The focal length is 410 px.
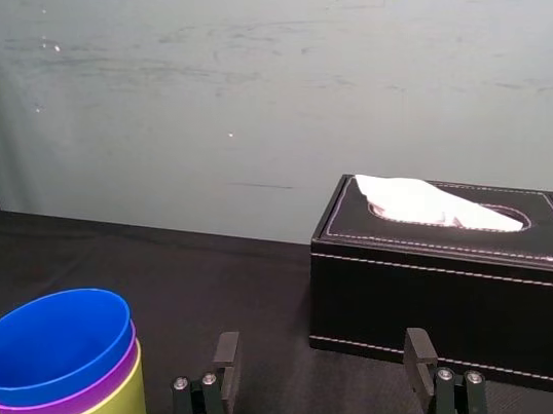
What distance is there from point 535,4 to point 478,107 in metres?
0.14

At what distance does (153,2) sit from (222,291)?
0.50m

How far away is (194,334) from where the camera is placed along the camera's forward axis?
0.33 m

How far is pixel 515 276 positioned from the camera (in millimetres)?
232

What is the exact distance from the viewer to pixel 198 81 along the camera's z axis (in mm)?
681

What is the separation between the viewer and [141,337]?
32.4cm

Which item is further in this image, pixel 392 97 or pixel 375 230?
pixel 392 97

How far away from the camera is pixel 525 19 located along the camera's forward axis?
1.644 ft

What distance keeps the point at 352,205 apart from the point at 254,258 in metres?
0.15

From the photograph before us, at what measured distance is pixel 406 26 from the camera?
0.55m

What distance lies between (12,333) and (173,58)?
1.875 ft

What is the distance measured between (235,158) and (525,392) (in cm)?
56.0

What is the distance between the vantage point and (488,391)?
10.24 inches

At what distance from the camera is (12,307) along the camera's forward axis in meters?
0.36

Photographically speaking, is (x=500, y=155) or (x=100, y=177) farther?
(x=100, y=177)

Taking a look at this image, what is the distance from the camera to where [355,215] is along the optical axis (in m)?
0.29

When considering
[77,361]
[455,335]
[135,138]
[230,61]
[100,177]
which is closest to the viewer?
[77,361]

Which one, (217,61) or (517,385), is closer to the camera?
(517,385)

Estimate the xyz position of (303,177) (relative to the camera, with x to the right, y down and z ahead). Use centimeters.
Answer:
(4.7, -5.1, 69.4)

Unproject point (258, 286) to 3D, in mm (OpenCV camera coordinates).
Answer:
(-17, 74, 379)

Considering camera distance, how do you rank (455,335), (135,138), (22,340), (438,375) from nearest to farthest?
1. (438,375)
2. (22,340)
3. (455,335)
4. (135,138)

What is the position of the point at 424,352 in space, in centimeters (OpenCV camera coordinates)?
(6.0, 5.9, 15.9)

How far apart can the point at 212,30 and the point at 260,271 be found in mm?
422
